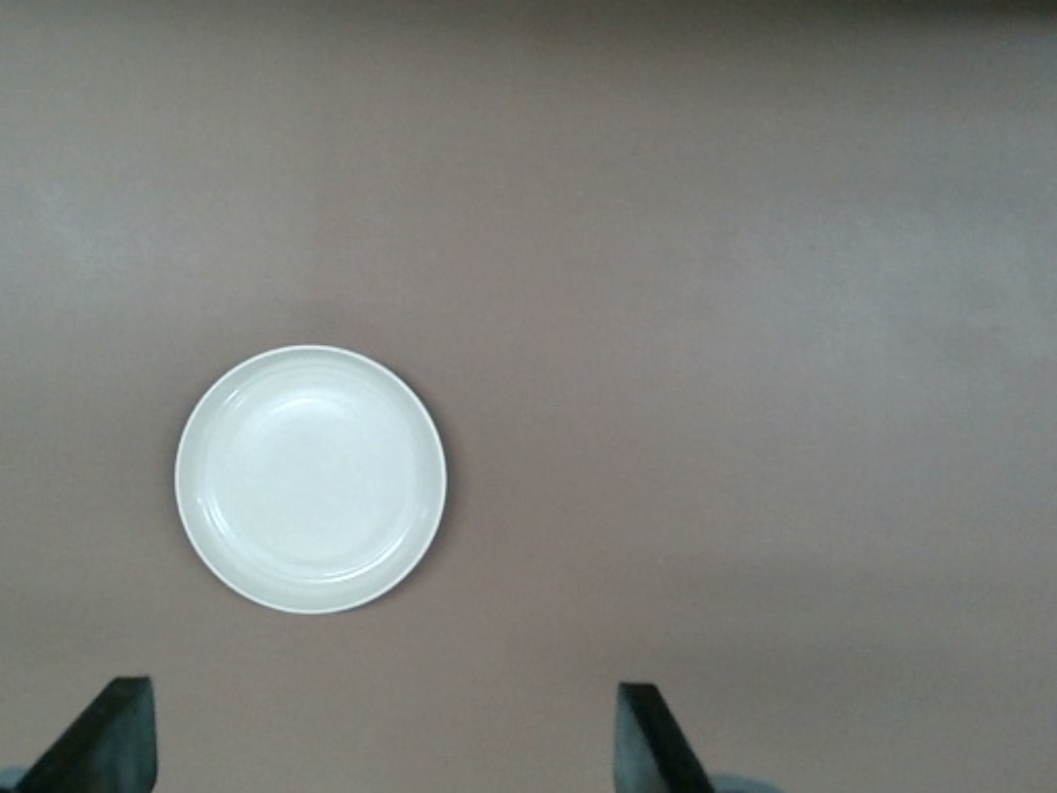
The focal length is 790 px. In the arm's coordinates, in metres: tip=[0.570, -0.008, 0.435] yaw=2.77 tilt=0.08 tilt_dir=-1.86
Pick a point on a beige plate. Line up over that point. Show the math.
Beige plate: at (314, 480)
Where the gripper would land: (428, 475)
Offset right in the picture ~ -0.087 m
Offset up in the picture ~ -0.005 m
Picture right, in the arm's axes = (cos(yaw), sin(yaw)) = (cos(2.77), sin(2.77)) = (-0.932, 0.363)
Picture up, in the arm's axes = (-sin(yaw), cos(yaw)) = (-0.363, -0.932)
Move = offset right * picture right + offset up * picture up = -0.087 * (-0.932, 0.363) + (-0.005) * (-0.363, -0.932) = (0.083, -0.027) m
New position = tip + move = (0.570, -0.008) + (0.083, -0.027) = (0.653, -0.035) m
Length of the move = sqrt(0.083**2 + (-0.027)**2) = 0.087 m
Lined up before moving (within 0.02 m)? 0.087 >= 0.02, so no
